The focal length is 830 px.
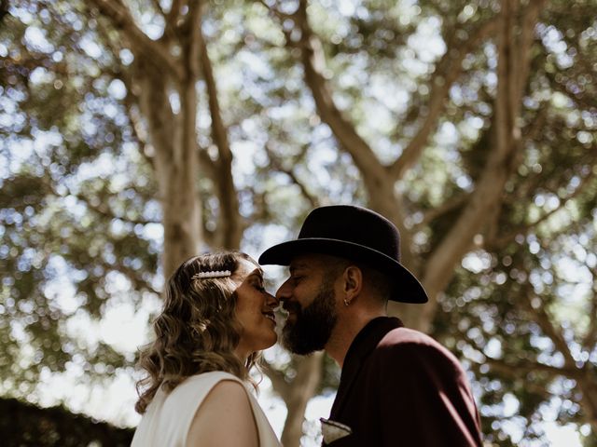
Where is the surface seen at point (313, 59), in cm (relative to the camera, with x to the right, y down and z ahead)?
(22, -236, 1191)

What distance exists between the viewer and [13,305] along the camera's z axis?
40.4 ft

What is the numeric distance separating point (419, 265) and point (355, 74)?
6.75 metres

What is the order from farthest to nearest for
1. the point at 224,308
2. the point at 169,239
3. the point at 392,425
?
the point at 169,239
the point at 224,308
the point at 392,425

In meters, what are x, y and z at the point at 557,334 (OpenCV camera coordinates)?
(4.39, 1.89, 14.08)

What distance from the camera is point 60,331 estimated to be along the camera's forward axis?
43.3 ft

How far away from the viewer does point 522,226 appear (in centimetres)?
1159

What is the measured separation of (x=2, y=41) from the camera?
8203mm

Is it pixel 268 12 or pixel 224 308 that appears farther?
pixel 268 12

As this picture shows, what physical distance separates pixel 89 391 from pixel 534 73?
8930mm

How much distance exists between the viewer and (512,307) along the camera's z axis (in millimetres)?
14859

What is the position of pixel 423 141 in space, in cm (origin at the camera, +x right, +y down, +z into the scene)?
(165, -110, 1103)

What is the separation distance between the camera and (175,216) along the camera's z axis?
8.03 m

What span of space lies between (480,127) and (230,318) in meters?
12.1

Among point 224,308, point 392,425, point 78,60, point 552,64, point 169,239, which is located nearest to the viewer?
point 392,425

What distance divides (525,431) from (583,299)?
106 inches

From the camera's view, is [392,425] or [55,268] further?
[55,268]

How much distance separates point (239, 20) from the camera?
46.7ft

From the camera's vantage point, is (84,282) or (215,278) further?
(84,282)

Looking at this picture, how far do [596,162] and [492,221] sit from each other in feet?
8.56

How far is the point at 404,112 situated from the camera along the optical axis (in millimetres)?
16297

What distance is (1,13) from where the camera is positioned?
21.6 feet

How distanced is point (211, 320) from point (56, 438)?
393 centimetres
